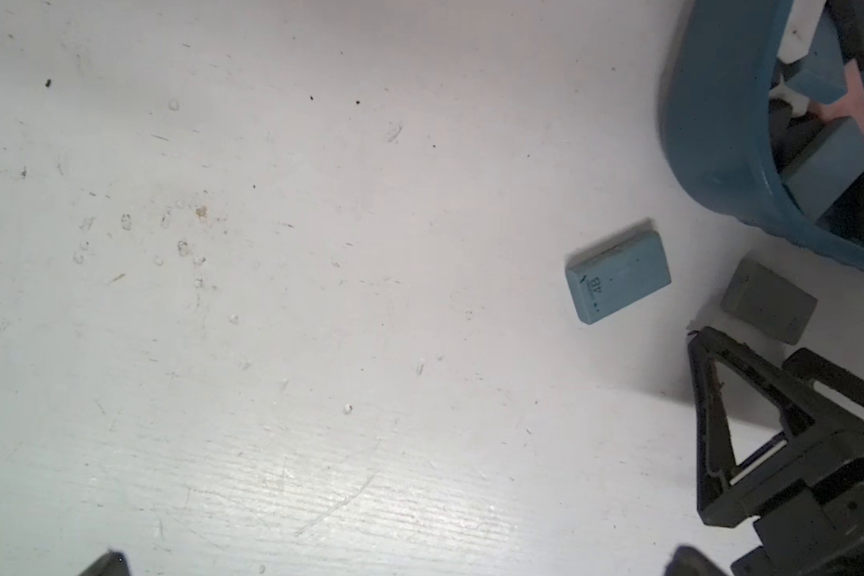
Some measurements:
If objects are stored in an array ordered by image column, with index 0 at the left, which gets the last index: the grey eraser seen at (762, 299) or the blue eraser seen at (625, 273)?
the grey eraser
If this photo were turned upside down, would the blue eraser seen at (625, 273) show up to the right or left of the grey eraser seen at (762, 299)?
right
